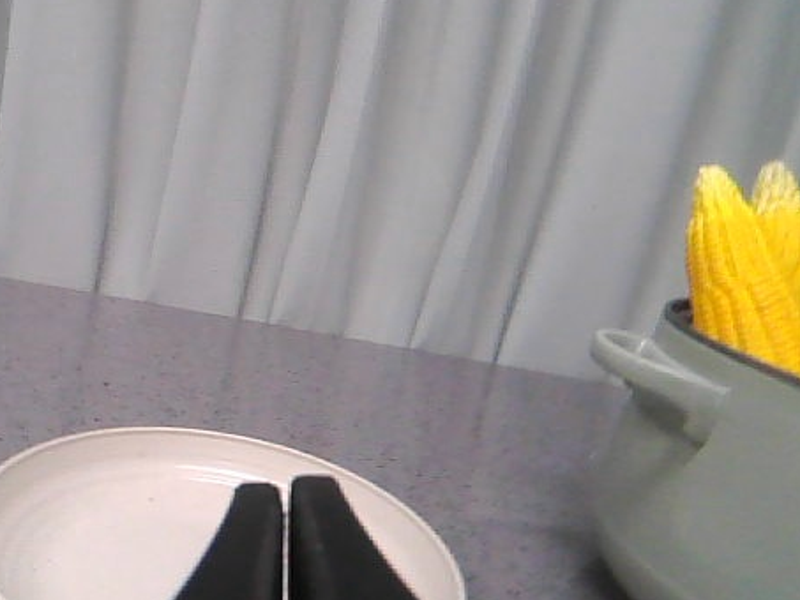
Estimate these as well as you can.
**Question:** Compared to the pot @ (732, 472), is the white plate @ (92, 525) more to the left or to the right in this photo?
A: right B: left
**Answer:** B

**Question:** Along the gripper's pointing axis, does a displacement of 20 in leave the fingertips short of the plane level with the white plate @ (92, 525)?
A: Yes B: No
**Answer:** B

